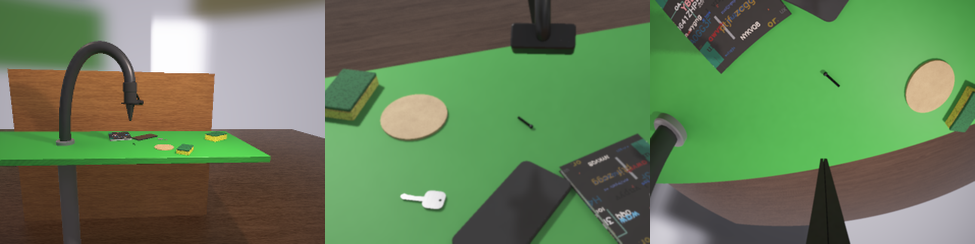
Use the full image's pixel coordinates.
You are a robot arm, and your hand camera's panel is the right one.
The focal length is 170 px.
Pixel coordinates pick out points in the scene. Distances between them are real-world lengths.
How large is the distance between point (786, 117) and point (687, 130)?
0.230m

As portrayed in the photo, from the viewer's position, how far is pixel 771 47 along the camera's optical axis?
192mm

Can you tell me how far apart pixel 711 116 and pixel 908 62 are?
0.332 m

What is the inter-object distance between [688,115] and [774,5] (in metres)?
0.258

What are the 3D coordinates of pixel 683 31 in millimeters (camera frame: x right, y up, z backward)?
(-172, 120, -156)

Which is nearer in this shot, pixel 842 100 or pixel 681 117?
pixel 842 100

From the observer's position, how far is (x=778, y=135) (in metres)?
0.298

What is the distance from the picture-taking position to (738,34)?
16.9cm

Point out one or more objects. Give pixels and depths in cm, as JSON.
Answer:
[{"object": "sponge", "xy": [962, 112], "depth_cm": 22.2}, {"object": "coaster", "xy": [929, 86], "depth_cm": 21.6}, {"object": "bolt", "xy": [830, 78], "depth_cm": 21.7}]

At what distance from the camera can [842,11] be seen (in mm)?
161

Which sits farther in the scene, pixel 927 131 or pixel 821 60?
pixel 927 131

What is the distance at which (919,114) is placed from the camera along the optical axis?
0.260 meters

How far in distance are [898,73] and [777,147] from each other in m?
0.249

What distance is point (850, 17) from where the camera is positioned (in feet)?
0.545

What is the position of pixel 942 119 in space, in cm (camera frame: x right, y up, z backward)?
(25.9, 0.6, -26.6)

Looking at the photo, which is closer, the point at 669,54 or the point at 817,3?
the point at 817,3

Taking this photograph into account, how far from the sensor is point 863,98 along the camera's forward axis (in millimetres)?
242

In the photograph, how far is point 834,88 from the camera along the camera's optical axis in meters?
0.232
